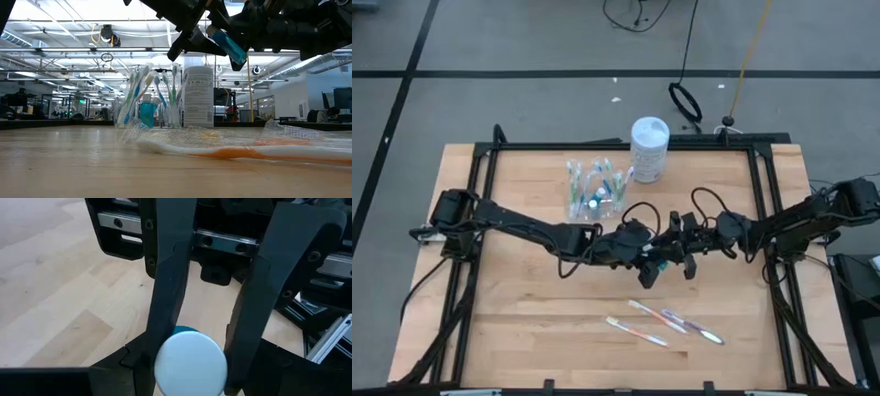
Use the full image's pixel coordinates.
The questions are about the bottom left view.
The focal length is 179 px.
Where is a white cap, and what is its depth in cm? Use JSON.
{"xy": [191, 363], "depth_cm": 5.3}
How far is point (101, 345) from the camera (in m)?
0.235
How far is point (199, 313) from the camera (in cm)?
34.0
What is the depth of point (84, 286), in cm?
26.7
